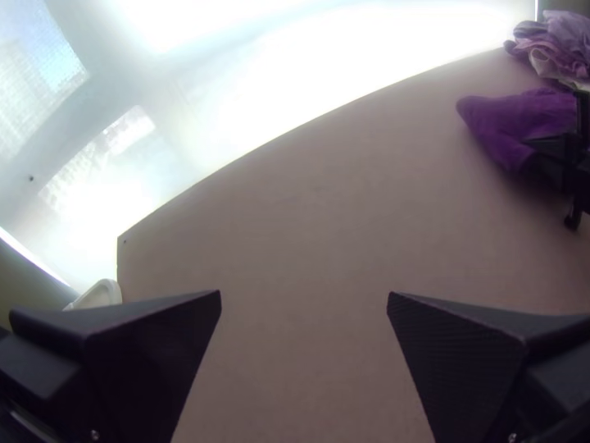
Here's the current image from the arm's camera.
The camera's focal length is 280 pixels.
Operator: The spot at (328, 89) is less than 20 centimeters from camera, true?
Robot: No.
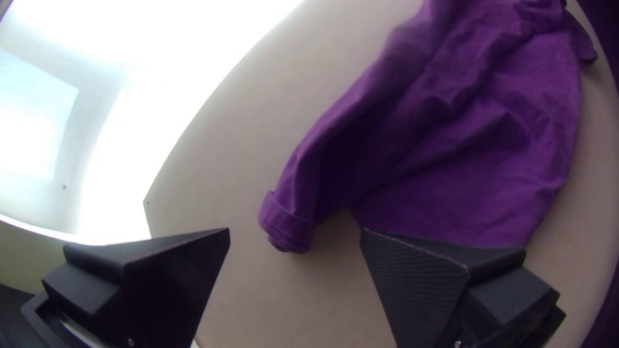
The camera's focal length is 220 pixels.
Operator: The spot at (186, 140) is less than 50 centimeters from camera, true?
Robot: Yes.
